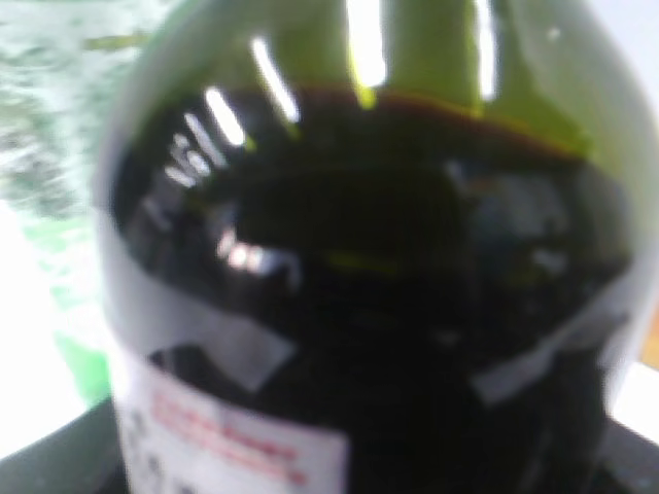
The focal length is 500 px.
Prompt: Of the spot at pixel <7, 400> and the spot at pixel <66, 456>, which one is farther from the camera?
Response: The spot at pixel <7, 400> is further away.

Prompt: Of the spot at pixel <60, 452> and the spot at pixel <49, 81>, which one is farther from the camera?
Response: The spot at pixel <49, 81> is further away.

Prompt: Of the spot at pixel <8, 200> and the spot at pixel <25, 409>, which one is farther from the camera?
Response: The spot at pixel <25, 409> is further away.

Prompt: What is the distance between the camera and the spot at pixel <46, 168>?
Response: It's about 14.2cm away.

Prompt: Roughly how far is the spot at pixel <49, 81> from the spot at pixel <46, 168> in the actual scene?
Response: I get 2.6cm.

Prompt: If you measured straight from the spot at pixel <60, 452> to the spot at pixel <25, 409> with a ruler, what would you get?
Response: Around 12.9cm.

